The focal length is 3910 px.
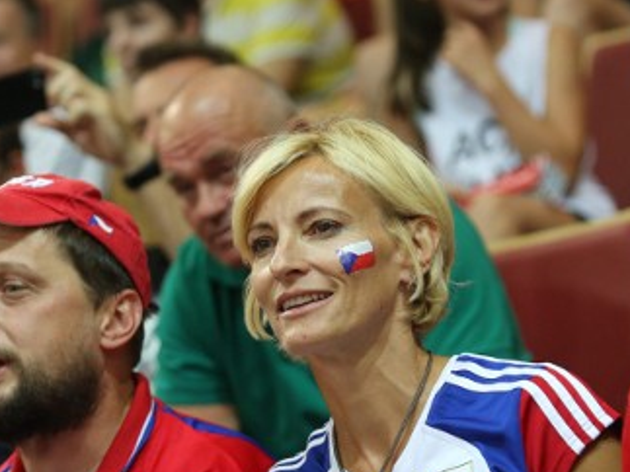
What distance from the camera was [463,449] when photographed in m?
4.58

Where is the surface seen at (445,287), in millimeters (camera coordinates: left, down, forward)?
(-164, 65, 4926)

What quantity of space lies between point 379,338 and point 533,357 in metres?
1.79

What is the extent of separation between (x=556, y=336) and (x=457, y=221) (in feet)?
3.22

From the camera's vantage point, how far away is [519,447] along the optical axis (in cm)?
453

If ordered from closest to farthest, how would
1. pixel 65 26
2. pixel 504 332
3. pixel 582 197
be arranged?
1. pixel 504 332
2. pixel 582 197
3. pixel 65 26

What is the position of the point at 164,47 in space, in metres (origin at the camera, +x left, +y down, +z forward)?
(0.29, -0.36, 7.57)

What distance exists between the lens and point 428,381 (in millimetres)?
4807

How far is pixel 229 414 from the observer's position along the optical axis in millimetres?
6242

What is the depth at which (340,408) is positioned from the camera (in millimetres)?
4826

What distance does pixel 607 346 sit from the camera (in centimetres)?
655

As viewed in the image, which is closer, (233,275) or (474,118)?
(233,275)

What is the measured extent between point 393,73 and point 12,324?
367 cm

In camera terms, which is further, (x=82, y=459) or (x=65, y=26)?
(x=65, y=26)

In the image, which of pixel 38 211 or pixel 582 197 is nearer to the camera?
pixel 38 211

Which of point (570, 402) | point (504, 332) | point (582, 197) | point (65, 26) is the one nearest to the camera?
point (570, 402)

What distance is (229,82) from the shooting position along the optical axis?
6.44 meters

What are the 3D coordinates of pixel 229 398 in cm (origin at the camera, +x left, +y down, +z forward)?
(14, 26, 627)

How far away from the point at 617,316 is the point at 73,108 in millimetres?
1061

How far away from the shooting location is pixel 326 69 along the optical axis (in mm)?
10304

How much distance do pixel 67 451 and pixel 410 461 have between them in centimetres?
80

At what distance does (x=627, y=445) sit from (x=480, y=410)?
31cm

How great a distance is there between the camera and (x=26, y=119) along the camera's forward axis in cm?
704
